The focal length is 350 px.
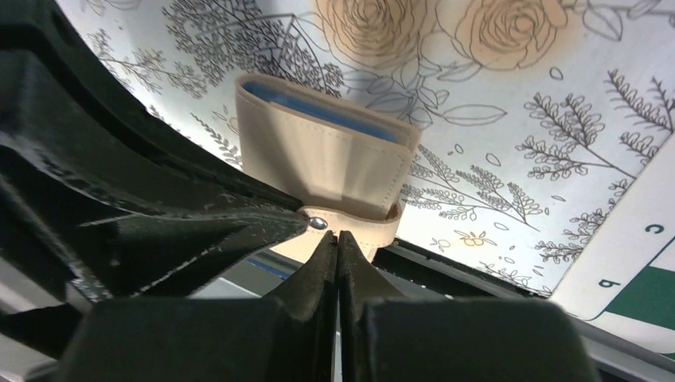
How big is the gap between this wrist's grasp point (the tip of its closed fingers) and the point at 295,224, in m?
0.020

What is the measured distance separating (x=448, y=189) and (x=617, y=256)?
0.071 metres

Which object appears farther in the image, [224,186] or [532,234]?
[532,234]

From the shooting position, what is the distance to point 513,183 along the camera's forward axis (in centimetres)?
13.3

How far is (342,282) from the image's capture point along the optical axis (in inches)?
3.54

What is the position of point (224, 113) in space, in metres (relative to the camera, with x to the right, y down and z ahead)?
(-0.058, -0.040, 0.169)

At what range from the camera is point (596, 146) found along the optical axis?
0.111 m

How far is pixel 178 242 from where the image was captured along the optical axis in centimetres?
12.1

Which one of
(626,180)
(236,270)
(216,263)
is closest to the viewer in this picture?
(626,180)

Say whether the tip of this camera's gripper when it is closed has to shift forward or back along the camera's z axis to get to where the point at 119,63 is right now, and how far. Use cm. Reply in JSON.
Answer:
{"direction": "forward", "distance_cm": 2.4}

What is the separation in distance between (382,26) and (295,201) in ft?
0.261

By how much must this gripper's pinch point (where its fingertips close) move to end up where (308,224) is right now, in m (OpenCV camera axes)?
(-0.014, -0.005, 0.011)

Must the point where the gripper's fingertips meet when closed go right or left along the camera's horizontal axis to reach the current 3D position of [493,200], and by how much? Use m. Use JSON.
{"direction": "right", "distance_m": 0.064}

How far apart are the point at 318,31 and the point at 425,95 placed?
4.4 cm

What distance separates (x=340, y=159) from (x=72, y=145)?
8.7 centimetres

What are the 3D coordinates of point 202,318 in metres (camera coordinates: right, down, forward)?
(-0.013, 0.012, 0.033)

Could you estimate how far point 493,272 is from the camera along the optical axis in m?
0.174

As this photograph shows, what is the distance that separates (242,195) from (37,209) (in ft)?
0.208

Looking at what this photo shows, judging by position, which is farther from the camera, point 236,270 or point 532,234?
point 236,270

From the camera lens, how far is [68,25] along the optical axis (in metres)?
0.085

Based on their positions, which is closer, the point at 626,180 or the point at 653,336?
the point at 626,180

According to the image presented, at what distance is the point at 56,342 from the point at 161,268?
3.3cm

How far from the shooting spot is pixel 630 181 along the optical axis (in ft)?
0.378

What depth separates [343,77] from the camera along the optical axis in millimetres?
130

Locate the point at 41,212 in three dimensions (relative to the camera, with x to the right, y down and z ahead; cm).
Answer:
(-6.2, 0.4, 7.0)

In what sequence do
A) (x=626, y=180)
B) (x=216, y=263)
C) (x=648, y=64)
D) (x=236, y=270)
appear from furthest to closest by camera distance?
(x=236, y=270) > (x=216, y=263) > (x=626, y=180) > (x=648, y=64)

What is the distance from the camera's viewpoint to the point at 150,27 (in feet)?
0.490
